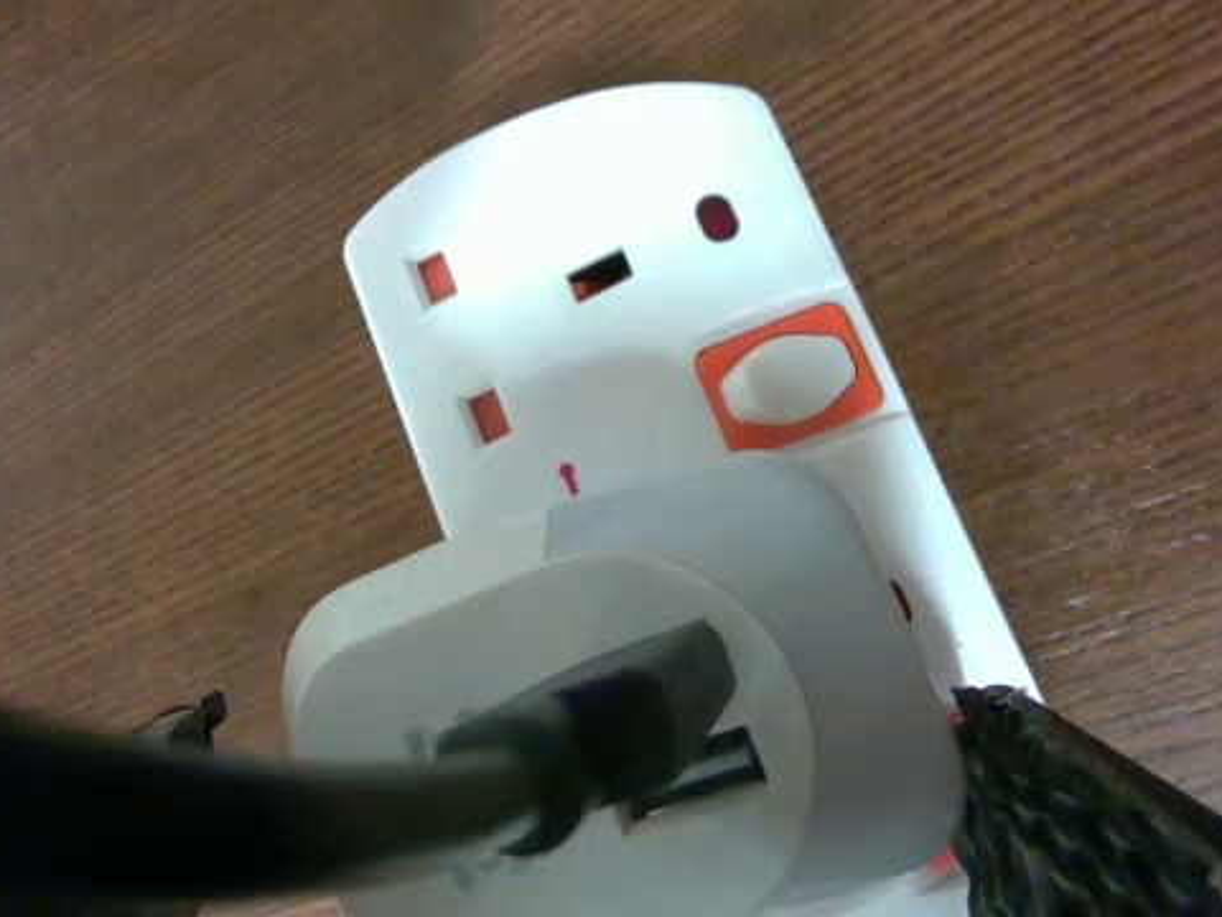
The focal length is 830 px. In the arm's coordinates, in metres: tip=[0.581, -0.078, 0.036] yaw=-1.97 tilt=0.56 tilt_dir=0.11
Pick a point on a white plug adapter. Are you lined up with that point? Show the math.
White plug adapter: pixel (724, 546)
Going straight down, the gripper lands at: (571, 759)
Offset right in the picture ≈ 0.020 m
Offset up in the picture ≈ 0.026 m
Picture right, in the arm's axes = (cos(yaw), sin(yaw)) = (cos(-1.97), sin(-1.97)) = (-0.389, -0.921)
Picture up, in the arm's axes = (-sin(yaw), cos(yaw)) = (0.921, -0.389)
Move = offset right × picture right + offset up × picture up = 0.020 × (-0.389, -0.921) + 0.026 × (0.921, -0.389) = (0.016, -0.029) m
Target = tip + move = (0.581, -0.078) + (0.016, -0.029) = (0.597, -0.107) m
Distance to move = √(0.016² + (-0.029)²) = 0.033 m
Lined up (within 0.02 m)? 0.033 ≥ 0.02, so no
